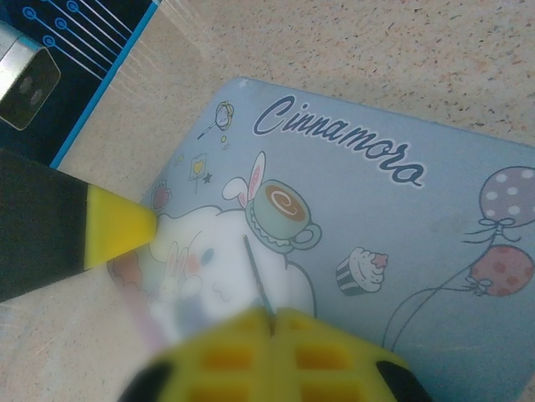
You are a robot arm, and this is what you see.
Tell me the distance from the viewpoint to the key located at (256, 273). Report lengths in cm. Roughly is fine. 12
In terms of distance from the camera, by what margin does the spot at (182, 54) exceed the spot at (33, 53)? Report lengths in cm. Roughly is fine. 26
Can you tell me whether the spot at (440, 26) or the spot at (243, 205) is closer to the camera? spot at (243, 205)
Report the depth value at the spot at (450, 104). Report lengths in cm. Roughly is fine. 19
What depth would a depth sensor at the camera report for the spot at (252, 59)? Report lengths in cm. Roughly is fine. 33
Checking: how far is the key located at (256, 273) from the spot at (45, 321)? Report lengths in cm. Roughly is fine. 34
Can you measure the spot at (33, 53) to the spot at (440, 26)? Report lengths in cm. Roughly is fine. 24
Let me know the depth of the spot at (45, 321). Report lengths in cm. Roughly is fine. 34
